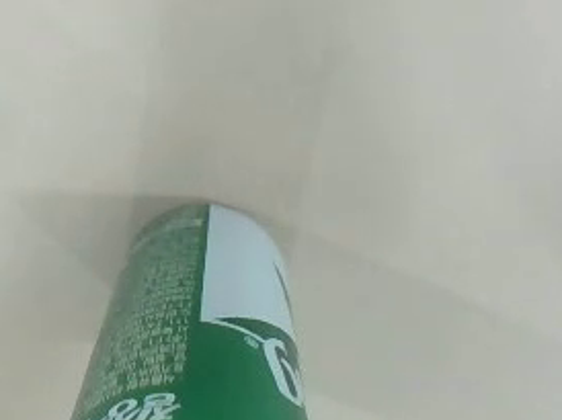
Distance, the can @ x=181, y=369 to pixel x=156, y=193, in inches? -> 4.0 in.
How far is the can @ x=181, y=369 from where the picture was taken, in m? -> 0.133 m.
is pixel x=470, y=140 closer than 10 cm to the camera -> No.
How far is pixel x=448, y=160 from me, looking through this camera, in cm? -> 22.8 cm.
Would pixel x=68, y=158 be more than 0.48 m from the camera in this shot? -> No.
